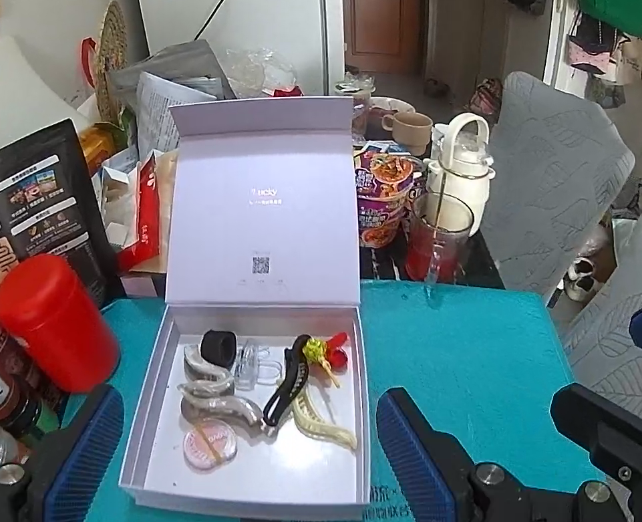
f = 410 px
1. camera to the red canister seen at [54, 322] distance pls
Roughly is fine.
approximately 34 cm
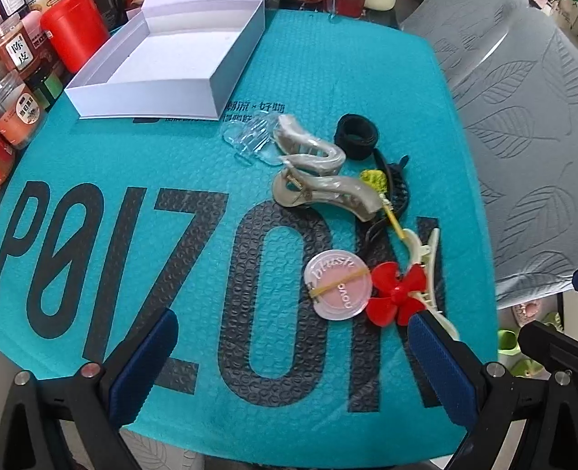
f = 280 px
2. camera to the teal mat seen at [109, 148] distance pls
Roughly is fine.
approximately 27 cm
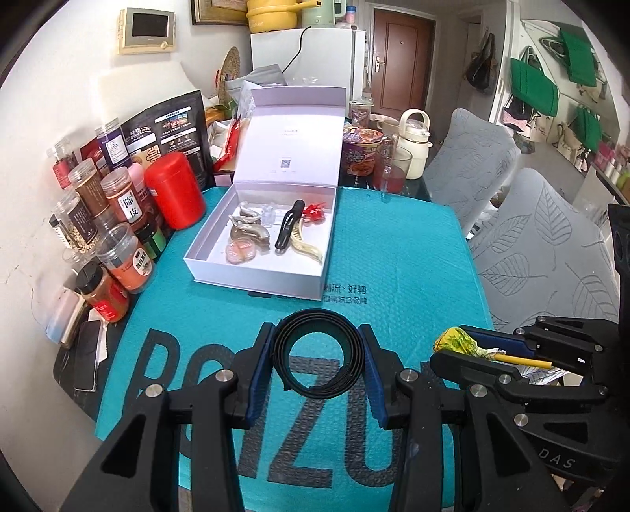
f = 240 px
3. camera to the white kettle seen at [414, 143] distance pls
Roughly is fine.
approximately 52 cm
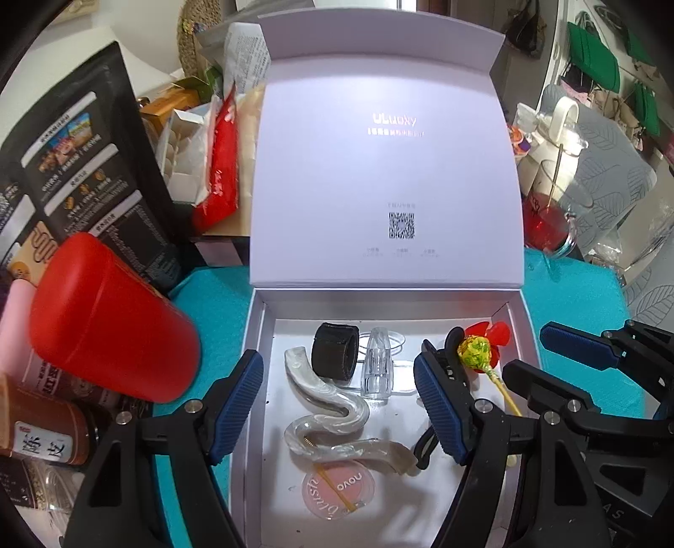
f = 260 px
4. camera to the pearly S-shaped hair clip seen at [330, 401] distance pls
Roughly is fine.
approximately 17 cm
